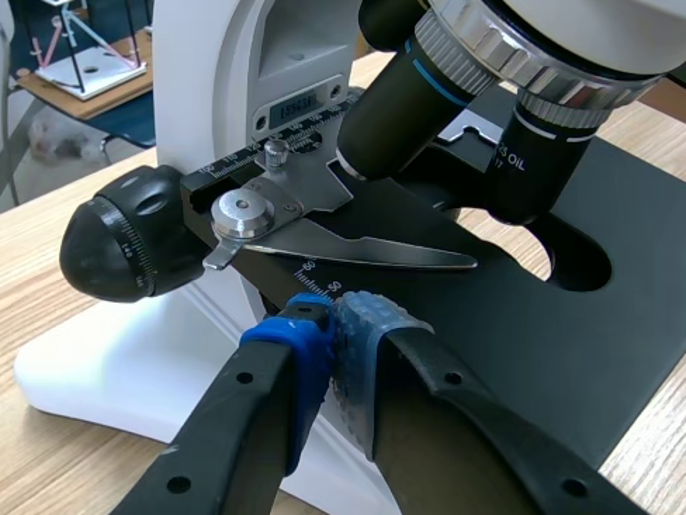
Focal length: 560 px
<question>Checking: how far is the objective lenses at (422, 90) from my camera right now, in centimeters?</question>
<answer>13.1 centimeters</answer>
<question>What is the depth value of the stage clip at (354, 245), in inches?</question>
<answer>6.2 inches</answer>
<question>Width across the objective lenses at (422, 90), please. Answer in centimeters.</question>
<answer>2.0 centimeters</answer>
